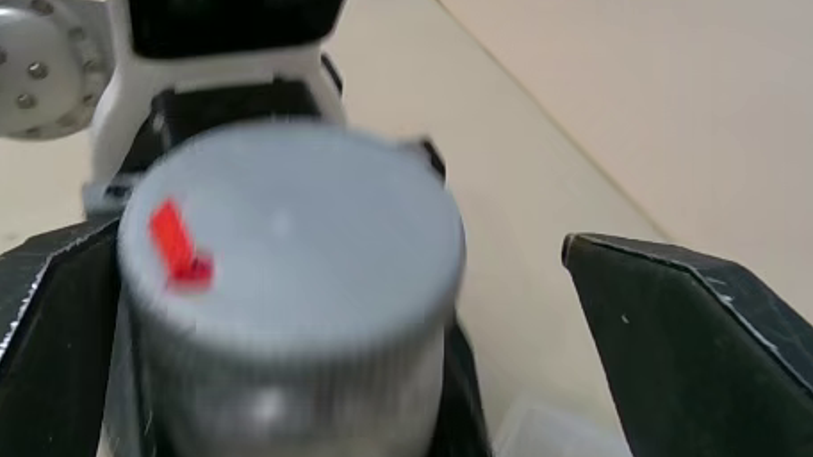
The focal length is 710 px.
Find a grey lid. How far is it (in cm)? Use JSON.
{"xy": [332, 234], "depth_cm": 8.9}
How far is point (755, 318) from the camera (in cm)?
6.8
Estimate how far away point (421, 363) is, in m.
0.086
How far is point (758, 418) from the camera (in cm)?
6.6
